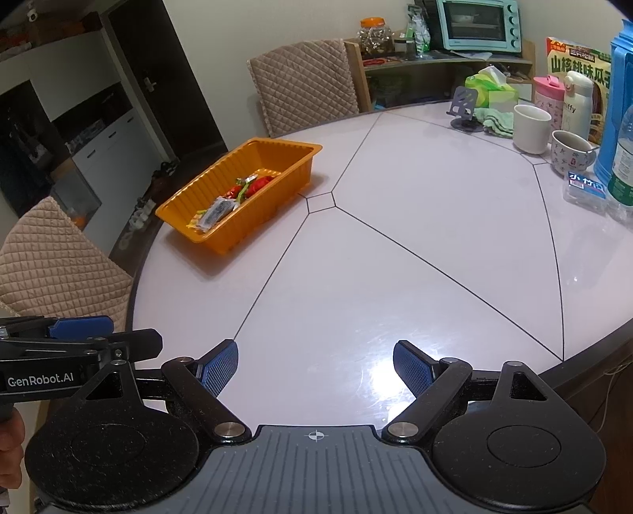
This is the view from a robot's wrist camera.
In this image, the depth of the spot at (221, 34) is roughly 103.5 cm.
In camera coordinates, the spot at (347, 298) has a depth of 35.0 cm.
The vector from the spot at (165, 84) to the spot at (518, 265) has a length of 330.3 cm.
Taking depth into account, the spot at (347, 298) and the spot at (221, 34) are 146.3 cm apart.
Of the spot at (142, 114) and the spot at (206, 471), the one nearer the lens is the spot at (206, 471).
